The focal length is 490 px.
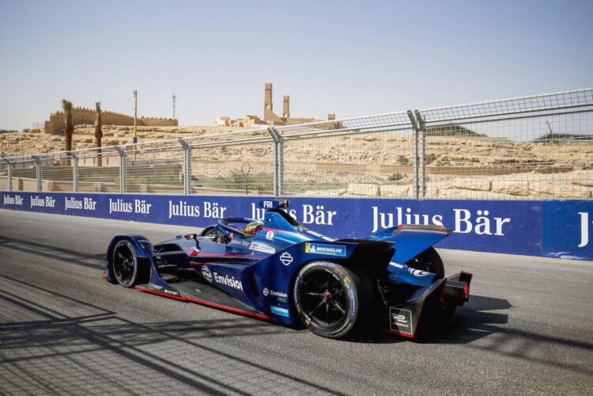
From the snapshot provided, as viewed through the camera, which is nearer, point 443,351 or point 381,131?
point 443,351

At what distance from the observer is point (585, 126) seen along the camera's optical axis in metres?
7.97

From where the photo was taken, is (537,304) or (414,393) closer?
(414,393)

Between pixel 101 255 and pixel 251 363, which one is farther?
pixel 101 255

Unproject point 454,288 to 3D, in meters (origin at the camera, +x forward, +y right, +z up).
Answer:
(4.21, 1.36, -0.78)

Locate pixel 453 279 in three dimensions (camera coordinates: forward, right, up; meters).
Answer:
(4.61, 1.48, -0.77)

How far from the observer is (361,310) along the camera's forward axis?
12.5 ft

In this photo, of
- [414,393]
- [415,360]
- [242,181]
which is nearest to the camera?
[414,393]

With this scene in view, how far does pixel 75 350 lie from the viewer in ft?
12.6

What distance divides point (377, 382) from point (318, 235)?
2223 millimetres

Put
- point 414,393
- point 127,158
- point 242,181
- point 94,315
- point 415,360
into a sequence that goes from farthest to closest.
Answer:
point 127,158, point 242,181, point 94,315, point 415,360, point 414,393

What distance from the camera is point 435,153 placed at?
9.66 m

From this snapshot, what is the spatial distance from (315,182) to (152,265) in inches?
239

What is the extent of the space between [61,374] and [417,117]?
26.2ft

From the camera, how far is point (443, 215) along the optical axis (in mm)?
9180

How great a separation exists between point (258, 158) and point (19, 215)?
521 inches

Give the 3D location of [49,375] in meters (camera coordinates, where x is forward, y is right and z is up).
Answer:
(3.36, -1.70, -1.21)

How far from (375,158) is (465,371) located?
23.7 ft

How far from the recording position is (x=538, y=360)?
141 inches

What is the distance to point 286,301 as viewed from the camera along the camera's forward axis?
4301 millimetres

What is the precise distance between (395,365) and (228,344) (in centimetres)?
135

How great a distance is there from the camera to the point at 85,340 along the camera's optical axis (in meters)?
4.09

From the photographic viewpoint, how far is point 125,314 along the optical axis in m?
4.89
